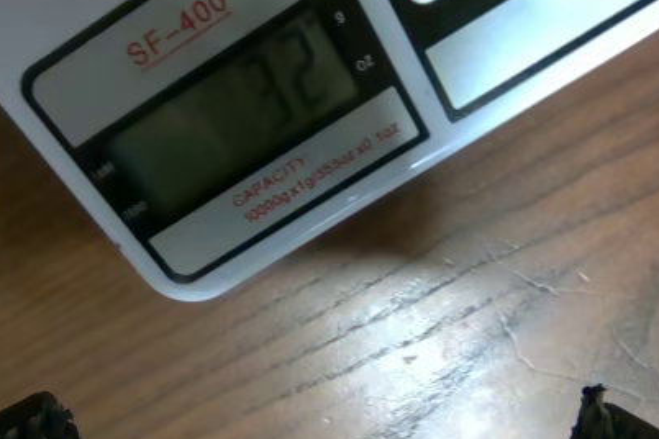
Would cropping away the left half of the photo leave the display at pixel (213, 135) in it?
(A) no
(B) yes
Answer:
(A) no
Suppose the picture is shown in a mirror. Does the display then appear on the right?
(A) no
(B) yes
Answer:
(B) yes
